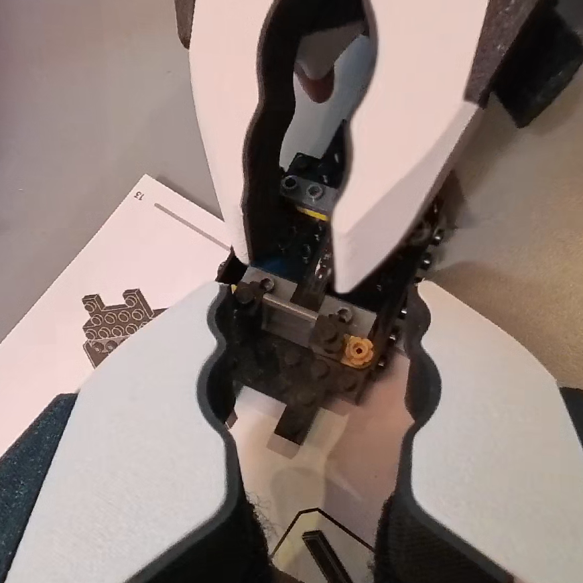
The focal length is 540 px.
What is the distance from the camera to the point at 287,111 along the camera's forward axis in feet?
0.471

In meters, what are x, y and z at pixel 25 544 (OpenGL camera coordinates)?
(-0.033, -0.033, -0.069)

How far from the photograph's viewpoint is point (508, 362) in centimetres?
9.5

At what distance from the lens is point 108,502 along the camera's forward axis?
0.074 metres

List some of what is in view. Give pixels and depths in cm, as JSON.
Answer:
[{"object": "black lego model", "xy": [305, 368], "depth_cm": 14.4}]

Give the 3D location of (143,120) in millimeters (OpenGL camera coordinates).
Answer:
(-51, 60, -202)

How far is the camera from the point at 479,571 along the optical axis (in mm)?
62

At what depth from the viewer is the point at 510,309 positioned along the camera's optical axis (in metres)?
0.151

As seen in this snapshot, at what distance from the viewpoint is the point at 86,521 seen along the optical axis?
7.1 cm

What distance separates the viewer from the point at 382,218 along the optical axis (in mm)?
129

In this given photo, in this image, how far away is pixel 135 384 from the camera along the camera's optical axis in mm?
96
